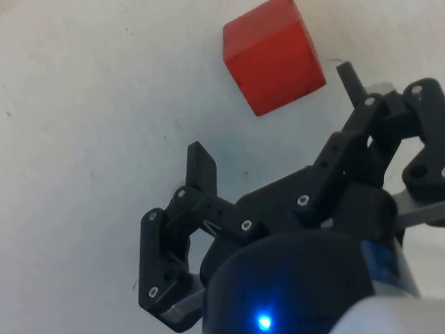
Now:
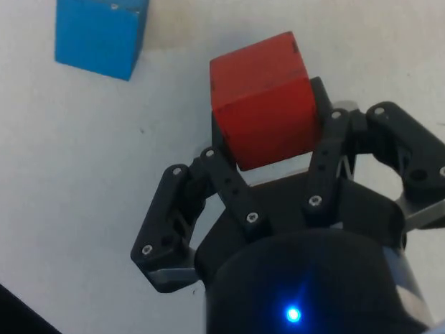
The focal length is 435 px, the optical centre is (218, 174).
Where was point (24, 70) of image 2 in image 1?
out of view
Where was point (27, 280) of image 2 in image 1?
out of view
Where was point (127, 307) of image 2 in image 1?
[72, 310]
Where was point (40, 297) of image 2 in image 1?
out of view
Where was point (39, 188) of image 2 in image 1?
out of view
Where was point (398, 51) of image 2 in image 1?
out of view
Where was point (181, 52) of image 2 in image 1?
[13, 15]
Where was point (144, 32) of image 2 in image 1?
out of view
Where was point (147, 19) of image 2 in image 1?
out of view
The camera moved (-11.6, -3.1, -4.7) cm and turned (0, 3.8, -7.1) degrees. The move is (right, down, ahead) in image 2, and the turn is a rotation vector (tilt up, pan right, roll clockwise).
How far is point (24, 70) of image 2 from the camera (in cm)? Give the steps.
In image 1: out of view, so can't triangulate
Depth ≈ 35.2 cm
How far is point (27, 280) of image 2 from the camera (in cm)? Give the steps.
In image 1: out of view, so can't triangulate
Depth ≈ 54.8 cm
